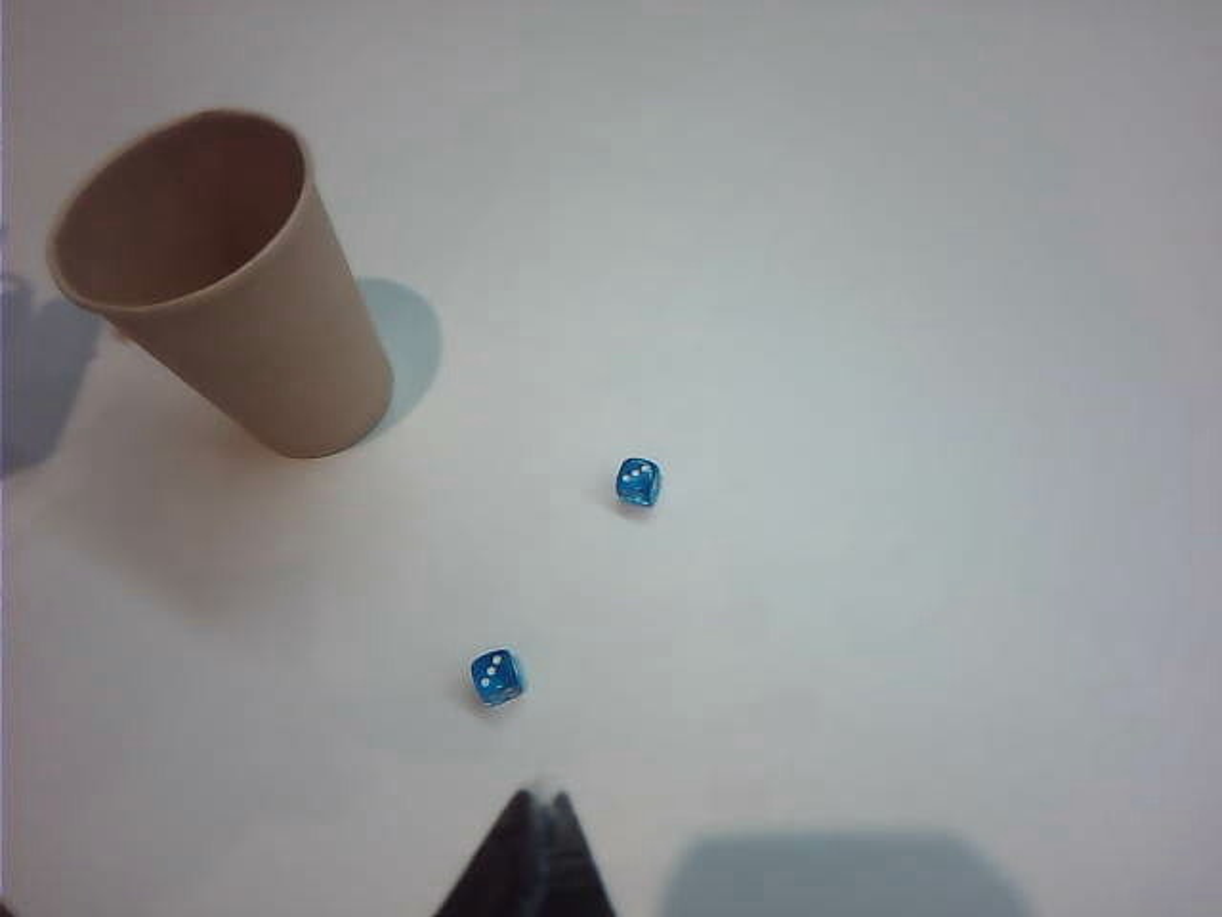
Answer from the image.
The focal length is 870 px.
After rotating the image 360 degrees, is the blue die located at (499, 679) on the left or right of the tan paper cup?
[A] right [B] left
A
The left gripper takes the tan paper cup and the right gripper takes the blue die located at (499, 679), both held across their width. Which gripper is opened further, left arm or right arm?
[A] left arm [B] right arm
A
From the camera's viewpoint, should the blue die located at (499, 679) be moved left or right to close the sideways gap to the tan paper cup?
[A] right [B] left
B
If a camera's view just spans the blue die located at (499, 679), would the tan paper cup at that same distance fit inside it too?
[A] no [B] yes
A
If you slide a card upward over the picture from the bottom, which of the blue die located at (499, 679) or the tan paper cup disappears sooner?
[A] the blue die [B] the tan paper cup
A
